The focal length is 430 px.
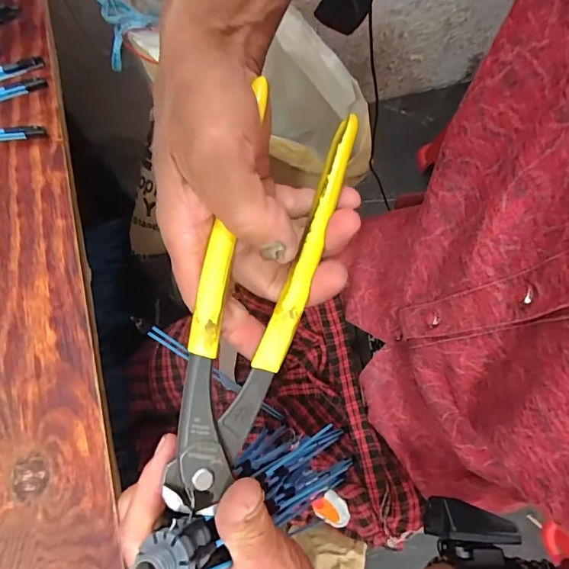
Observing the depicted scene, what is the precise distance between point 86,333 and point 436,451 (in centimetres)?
35.2

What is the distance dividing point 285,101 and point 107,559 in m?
0.633

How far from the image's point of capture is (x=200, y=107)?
0.167 meters

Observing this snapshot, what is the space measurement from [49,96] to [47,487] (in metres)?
0.346

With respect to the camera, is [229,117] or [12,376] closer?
[229,117]

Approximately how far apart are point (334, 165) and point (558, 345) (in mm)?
137

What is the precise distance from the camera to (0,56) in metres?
0.417

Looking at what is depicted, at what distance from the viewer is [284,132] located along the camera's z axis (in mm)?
713

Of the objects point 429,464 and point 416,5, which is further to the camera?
point 416,5

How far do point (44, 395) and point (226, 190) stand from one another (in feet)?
0.860

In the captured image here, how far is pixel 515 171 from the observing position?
0.217m

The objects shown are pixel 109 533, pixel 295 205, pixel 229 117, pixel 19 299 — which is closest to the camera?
pixel 229 117

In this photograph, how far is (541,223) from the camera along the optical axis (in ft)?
0.713

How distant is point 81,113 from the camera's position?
0.973 m

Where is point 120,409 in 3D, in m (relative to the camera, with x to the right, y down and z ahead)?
(-0.216, 0.164, 0.563)

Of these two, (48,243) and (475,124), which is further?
(48,243)

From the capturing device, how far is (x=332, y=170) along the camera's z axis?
209 millimetres

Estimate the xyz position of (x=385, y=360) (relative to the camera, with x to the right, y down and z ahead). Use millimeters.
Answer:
(103, 77, 435)

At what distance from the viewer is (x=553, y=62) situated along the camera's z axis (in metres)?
0.202

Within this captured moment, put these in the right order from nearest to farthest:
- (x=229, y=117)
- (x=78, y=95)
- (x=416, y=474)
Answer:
(x=229, y=117) < (x=416, y=474) < (x=78, y=95)

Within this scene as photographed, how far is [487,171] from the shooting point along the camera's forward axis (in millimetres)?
248

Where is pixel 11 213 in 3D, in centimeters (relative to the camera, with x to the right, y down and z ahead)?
(-23.9, -6.2, 37.5)

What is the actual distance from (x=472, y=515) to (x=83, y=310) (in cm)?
34.6
